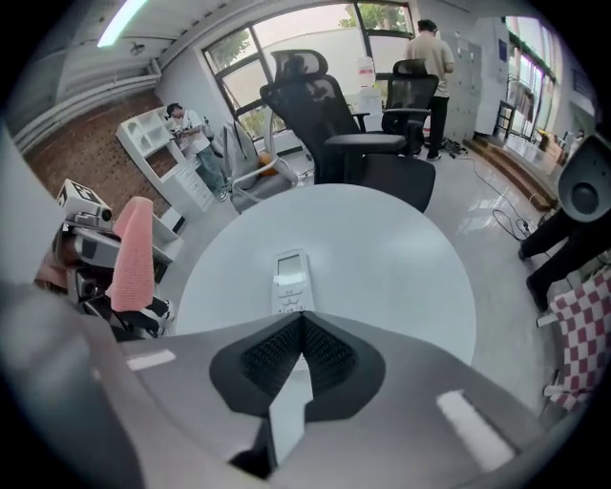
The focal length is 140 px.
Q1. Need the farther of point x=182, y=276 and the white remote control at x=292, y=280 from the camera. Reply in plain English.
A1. Of the pair point x=182, y=276 and the white remote control at x=292, y=280, the one farther out is point x=182, y=276.

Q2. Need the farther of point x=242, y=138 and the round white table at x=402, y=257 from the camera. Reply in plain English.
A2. Of the pair point x=242, y=138 and the round white table at x=402, y=257, the one farther out is point x=242, y=138.

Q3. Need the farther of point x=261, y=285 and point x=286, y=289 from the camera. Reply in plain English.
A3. Of the pair point x=261, y=285 and point x=286, y=289, the one farther out is point x=261, y=285.

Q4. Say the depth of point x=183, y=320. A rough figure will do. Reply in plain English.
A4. Point x=183, y=320 lies at roughly 21 centimetres from the camera.

